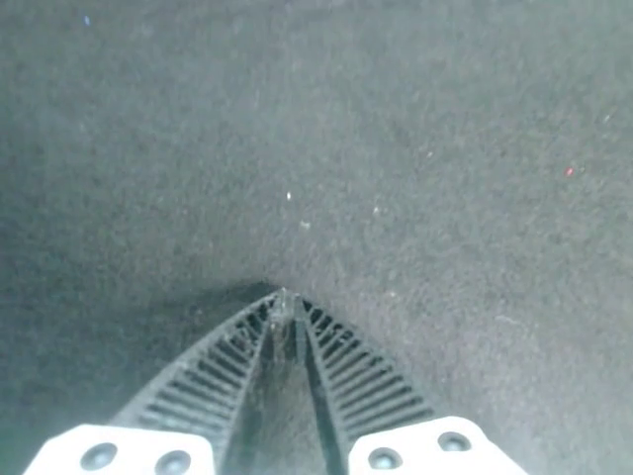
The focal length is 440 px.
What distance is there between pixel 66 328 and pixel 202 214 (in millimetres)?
52

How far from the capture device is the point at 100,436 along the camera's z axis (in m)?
0.076

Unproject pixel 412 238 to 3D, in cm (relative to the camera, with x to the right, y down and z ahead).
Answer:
(2.8, 0.0, 15.1)

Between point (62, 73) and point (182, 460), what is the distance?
0.130 metres

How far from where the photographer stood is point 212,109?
0.150 metres

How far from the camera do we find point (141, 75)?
0.487 ft

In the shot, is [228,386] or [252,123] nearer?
[228,386]

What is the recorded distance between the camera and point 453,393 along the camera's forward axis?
0.484 ft

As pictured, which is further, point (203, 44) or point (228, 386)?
point (203, 44)

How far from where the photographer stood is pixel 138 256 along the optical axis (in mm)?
137

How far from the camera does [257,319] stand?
0.389 ft

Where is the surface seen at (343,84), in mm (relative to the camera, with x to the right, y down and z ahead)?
(5, -54, 158)

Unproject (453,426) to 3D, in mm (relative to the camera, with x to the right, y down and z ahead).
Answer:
(23, 34, 82)

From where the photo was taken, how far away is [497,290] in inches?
6.02

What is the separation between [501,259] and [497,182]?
1.09 inches

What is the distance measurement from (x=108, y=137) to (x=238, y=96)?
44 mm

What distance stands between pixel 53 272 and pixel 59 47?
2.91 inches

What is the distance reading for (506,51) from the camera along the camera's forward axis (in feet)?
0.554

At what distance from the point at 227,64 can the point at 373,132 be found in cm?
5.5

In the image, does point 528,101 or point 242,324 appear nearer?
point 242,324

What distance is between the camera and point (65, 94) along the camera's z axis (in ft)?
0.473
